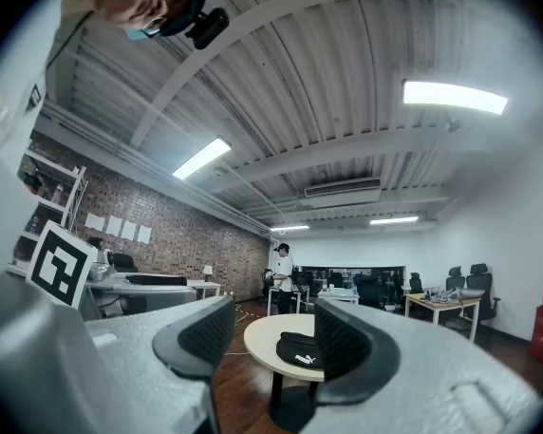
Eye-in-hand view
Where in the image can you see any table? [260, 340]
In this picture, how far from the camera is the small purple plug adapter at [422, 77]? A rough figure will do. not in frame
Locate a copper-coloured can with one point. copper-coloured can not visible
